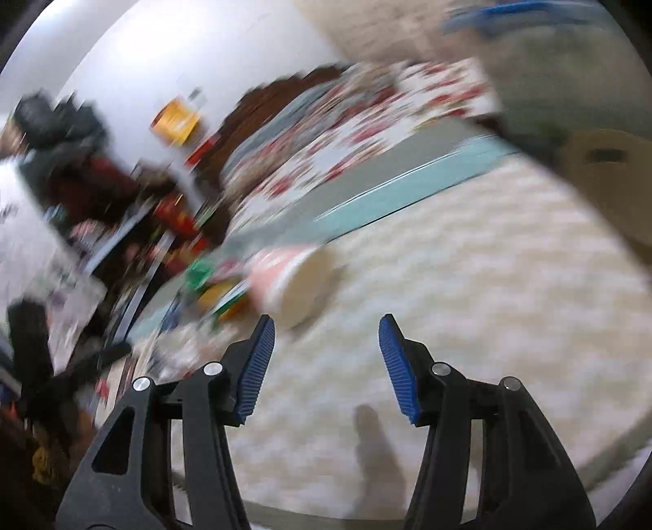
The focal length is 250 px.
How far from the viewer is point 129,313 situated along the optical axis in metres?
1.089

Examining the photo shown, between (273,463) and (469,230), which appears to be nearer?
(273,463)

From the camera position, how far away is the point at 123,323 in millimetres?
1012

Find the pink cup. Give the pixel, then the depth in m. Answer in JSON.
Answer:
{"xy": [294, 281], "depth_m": 0.215}

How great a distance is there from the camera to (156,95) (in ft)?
5.213

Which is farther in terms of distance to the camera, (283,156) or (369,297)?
(283,156)

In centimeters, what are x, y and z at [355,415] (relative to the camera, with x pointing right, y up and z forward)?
(1.8, -9.7, 13.8)

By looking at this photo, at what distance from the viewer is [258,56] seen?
1.685m

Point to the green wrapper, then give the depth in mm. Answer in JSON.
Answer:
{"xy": [202, 271], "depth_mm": 405}

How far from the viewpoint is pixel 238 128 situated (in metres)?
1.974

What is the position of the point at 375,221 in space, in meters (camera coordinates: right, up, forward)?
(0.055, 0.046, 0.280)

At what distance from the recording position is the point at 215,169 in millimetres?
2089

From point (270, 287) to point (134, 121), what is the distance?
2.728m

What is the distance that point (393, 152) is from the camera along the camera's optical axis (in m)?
0.406

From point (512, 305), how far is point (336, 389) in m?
0.131

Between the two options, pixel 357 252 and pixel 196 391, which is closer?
pixel 196 391

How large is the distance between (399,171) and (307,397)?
12.40 inches

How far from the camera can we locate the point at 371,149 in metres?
0.670

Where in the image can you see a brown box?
(607, 179)

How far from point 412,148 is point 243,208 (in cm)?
96.3
